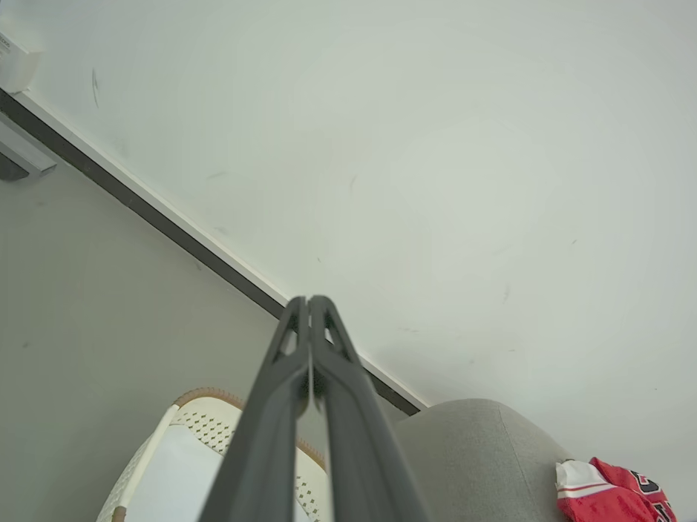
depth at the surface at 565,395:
102 cm
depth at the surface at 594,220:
76 cm
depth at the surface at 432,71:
62 cm
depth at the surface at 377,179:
71 cm
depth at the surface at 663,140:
68 cm
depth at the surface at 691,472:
119 cm
